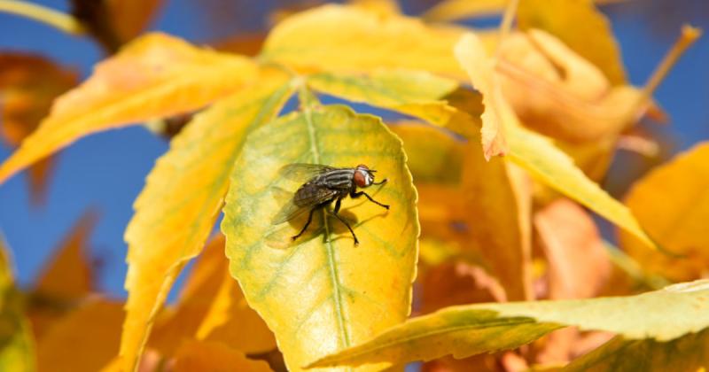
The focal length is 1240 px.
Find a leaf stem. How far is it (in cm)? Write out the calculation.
Pixel: (666, 65)
Edge pixels: (630, 118), (694, 27)
Span in pixels = √((694 - 630)² + (118 - 27)²) = 111 px
Real span ≈ 1.4 cm
Depth = focal length · real span / span in pixels = 1240 · 1.4 / 111 = 15.6 cm
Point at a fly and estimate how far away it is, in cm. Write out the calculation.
Pixel: (324, 190)
Edge pixels: (273, 218), (385, 178)
Span in pixels = √((385 - 273)² + (218 - 178)²) = 119 px
Real span ≈ 1.3 cm
Depth = focal length · real span / span in pixels = 1240 · 1.3 / 119 = 13.5 cm
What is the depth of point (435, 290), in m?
0.161
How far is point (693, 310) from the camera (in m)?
0.111
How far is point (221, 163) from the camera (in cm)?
13.9
